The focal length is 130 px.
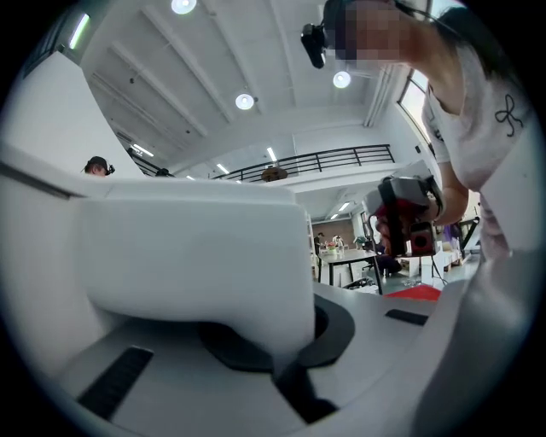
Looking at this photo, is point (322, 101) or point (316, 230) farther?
point (316, 230)

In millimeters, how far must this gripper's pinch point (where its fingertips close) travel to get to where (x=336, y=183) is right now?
3800

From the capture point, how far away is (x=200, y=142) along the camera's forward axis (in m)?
4.318

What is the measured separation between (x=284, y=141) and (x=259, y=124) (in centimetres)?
108.0

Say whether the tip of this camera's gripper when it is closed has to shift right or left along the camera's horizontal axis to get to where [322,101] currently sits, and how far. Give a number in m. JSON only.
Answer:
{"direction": "right", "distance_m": 1.666}

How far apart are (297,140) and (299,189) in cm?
196.3

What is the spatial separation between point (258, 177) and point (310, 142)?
2168 millimetres

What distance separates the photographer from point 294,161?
406.4 centimetres

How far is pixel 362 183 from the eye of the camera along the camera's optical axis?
3.175 m

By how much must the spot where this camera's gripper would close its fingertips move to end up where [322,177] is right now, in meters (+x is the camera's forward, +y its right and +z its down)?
(3.238, 1.390, -1.124)

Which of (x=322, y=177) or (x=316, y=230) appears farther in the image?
(x=316, y=230)

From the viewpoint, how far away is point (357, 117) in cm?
343.3

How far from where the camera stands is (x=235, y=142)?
4.215 meters

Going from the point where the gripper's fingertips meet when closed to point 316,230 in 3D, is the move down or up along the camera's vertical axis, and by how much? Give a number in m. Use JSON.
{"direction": "down", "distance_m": 0.643}

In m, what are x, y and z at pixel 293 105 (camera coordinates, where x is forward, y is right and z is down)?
(3.598, 0.711, -3.801)

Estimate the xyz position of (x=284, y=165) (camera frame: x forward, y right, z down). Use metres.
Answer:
(4.086, 0.402, -1.678)

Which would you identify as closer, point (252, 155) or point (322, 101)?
point (322, 101)

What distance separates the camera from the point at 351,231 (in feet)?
17.384

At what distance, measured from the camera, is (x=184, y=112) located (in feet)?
10.182

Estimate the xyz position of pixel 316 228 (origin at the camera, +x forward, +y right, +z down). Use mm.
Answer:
(5690, 1998, 579)

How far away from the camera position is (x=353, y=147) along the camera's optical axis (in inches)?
139.70

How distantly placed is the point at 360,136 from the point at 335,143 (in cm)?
105.5

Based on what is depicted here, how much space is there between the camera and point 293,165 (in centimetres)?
406.6

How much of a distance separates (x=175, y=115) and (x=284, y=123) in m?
3.837

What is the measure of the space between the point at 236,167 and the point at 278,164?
2.113 metres
